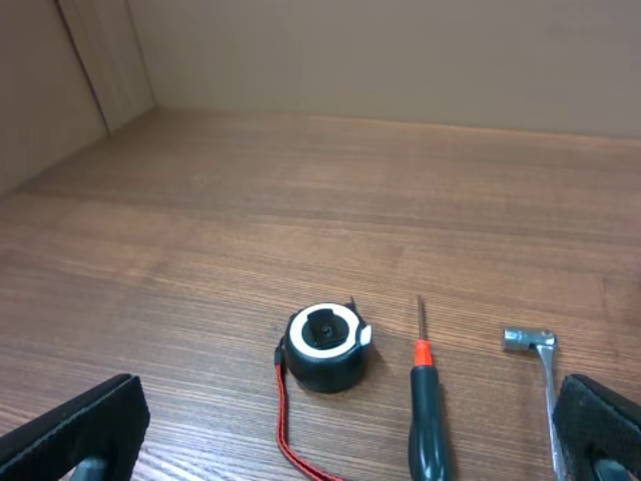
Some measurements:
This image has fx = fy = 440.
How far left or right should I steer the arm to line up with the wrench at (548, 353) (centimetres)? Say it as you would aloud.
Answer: right thirteen centimetres
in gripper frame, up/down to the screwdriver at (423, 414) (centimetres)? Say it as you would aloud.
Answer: down twelve centimetres
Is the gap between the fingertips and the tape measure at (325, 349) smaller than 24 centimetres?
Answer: yep
